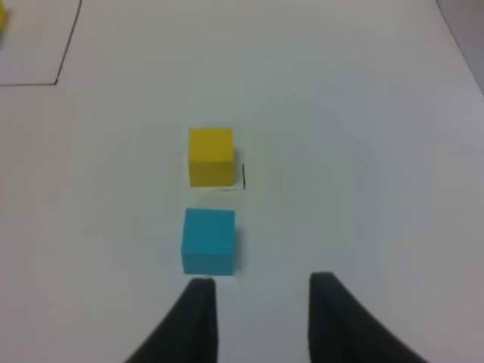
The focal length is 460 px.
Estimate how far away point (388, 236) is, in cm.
42.2
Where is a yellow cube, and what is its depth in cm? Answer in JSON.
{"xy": [210, 154], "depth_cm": 41.5}
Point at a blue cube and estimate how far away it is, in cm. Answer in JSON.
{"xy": [209, 228], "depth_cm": 37.0}
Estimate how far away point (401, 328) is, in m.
0.369
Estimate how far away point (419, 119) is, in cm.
51.9
